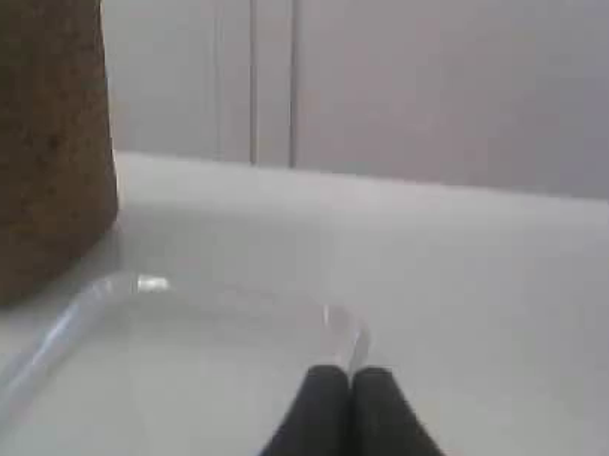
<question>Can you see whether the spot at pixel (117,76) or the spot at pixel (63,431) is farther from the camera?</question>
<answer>the spot at pixel (117,76)</answer>
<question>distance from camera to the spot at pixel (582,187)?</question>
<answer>117.2 centimetres</answer>
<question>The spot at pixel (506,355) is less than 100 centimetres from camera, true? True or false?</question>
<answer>true</answer>
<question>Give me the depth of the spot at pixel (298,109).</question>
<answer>119.5 centimetres</answer>
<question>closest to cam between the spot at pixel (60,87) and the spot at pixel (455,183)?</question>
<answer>the spot at pixel (60,87)</answer>
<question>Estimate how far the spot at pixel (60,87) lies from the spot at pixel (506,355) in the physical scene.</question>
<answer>33.4 centimetres</answer>
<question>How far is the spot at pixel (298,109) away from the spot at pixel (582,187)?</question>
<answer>47.6 centimetres</answer>
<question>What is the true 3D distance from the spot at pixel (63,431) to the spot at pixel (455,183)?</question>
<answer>90.0 centimetres</answer>
